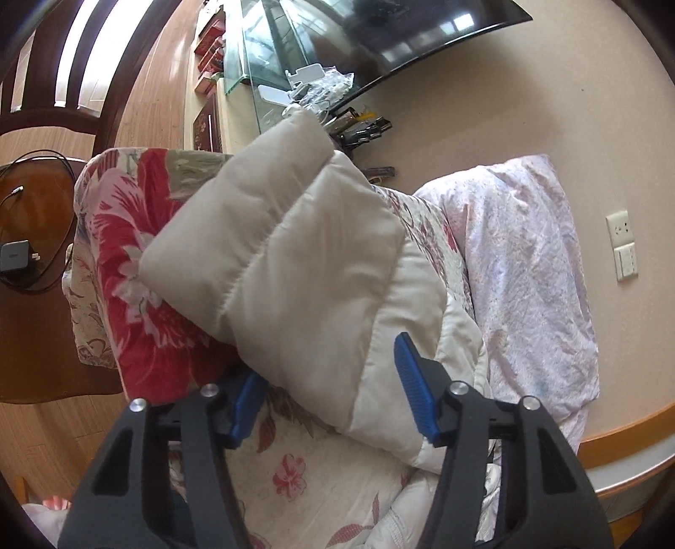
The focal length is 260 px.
Question: i need the depth for the spot at (311,236)
1) 0.255 m
2) 0.117 m
3) 0.053 m
4) 0.557 m
Answer: 2)

Question: Estimate the distance between the camera and the spot at (286,283).
1) 0.104 m
2) 0.281 m
3) 0.171 m
4) 0.064 m
Answer: 1)

Question: The spot at (390,230): how much farther than the spot at (147,405)?
1) 0.066 m
2) 0.122 m
Answer: 2)

Question: am i right that the spot at (373,477) is further from camera than the spot at (176,368)
1) Yes
2) No
Answer: 1)

Question: Report the depth value at the spot at (409,379).
1) 0.206 m
2) 0.433 m
3) 0.907 m
4) 0.099 m
Answer: 4)

